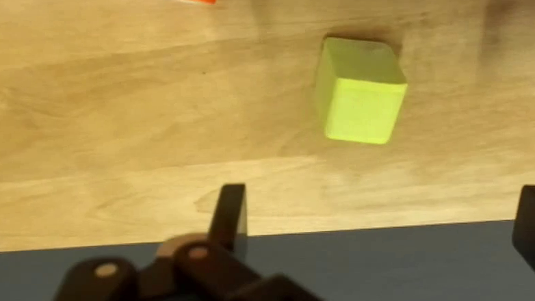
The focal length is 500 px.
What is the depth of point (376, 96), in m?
0.200
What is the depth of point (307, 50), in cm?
22.1
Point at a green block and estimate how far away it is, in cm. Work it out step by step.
Position in the image: (359, 78)
Edge pixels: (355, 140), (366, 41)
Apparent size = sqrt((366 - 355)^2 + (140 - 41)^2) = 100 px
Physical size ≈ 4.2 cm
Depth = focal length * physical size / apparent size = 500 * 4.2 / 100 = 21.0 cm
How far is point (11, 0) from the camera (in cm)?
21.1
